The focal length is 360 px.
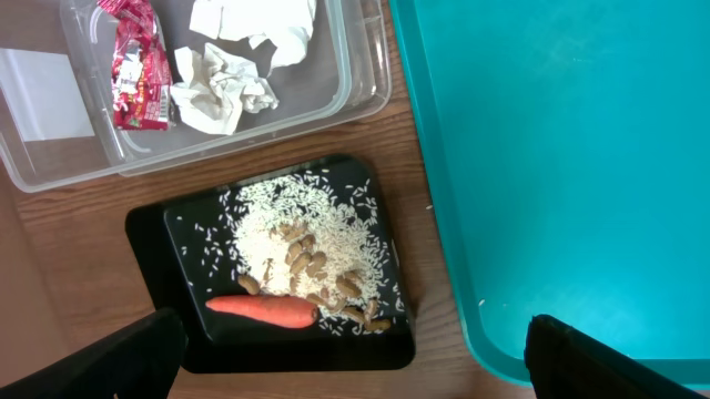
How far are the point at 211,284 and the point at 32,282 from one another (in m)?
0.327

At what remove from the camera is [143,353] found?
0.256 ft

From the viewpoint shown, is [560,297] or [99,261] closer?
[560,297]

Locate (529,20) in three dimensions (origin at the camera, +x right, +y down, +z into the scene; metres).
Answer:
(0.118, -0.123, 0.243)

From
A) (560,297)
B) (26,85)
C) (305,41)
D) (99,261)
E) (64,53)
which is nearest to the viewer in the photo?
(305,41)

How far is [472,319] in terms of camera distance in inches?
11.76

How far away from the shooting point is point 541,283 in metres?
0.282

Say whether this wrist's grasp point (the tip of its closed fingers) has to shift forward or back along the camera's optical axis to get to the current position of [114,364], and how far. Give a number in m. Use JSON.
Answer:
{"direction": "back", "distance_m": 0.026}

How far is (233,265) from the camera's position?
0.378 m

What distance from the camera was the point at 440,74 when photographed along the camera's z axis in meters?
0.270

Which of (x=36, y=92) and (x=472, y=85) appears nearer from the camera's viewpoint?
(x=472, y=85)

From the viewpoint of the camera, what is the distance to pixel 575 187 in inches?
10.19

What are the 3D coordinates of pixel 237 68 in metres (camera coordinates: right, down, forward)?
(-0.100, -0.112, 0.303)

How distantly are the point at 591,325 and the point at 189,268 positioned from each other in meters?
0.391

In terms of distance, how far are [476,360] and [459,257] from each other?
101 mm

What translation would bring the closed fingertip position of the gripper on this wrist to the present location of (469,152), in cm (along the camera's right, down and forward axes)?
(8.8, -7.1, 18.1)

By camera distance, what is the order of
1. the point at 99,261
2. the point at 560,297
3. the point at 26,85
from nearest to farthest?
the point at 560,297, the point at 26,85, the point at 99,261

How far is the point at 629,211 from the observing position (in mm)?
251

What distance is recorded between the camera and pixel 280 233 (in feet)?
1.128

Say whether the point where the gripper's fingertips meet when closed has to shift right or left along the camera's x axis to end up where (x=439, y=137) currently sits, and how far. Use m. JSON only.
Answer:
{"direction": "right", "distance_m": 0.066}

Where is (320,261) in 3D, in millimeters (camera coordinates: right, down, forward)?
(-33, 55, 330)

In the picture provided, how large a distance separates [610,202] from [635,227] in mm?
24

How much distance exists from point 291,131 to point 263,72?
5.6 centimetres

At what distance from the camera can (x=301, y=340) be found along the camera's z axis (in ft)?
1.216

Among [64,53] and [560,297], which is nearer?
[560,297]

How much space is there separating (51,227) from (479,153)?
540mm

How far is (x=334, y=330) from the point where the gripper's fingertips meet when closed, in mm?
278
